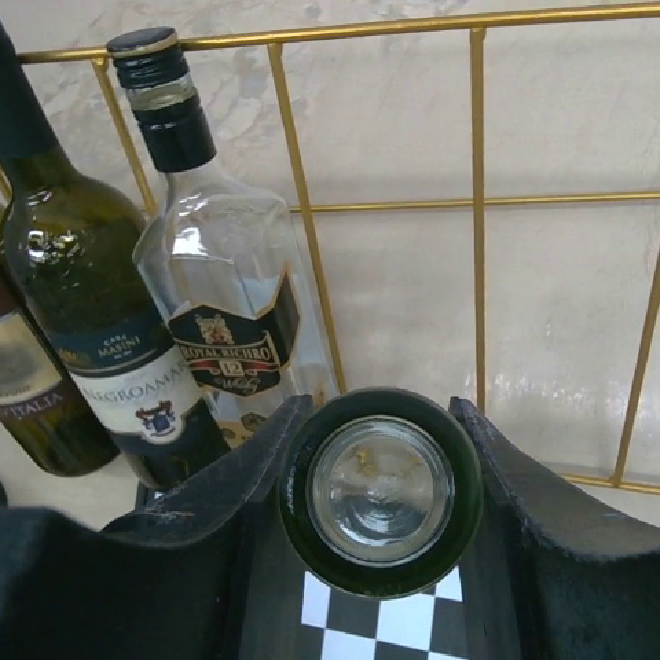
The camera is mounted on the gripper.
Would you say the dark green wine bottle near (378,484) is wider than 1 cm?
yep
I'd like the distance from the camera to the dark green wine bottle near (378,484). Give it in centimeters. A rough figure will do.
10 cm
